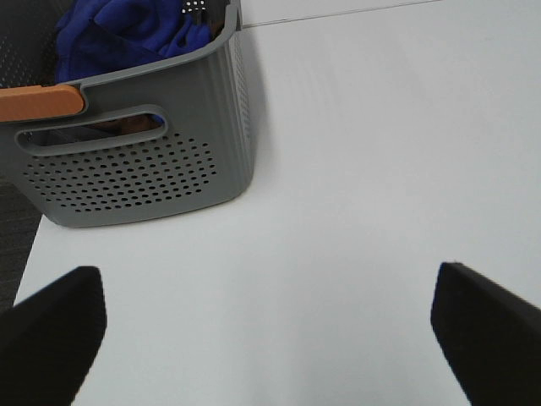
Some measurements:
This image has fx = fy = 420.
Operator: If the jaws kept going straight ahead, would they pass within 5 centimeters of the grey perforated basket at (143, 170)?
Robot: Nope
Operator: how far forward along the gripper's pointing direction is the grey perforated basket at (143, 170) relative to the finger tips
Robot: About 26.6 centimeters
